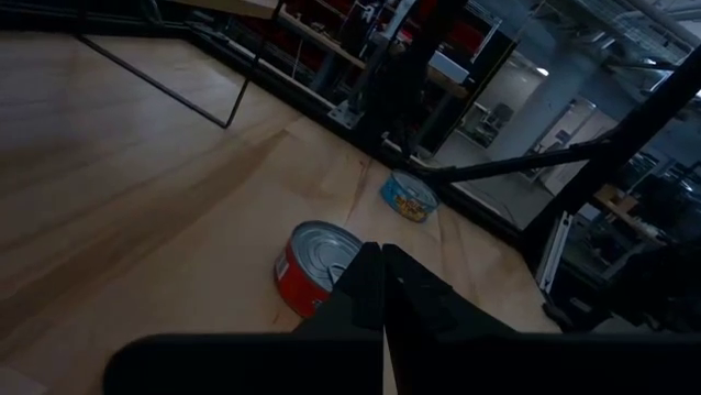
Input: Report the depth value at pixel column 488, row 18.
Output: ~387.5 centimeters
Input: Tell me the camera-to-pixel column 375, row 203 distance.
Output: ~48.8 centimeters
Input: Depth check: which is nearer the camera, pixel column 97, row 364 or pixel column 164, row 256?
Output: pixel column 97, row 364
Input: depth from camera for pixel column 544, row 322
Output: ~46.9 centimeters
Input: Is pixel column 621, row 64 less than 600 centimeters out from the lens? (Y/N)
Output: Y
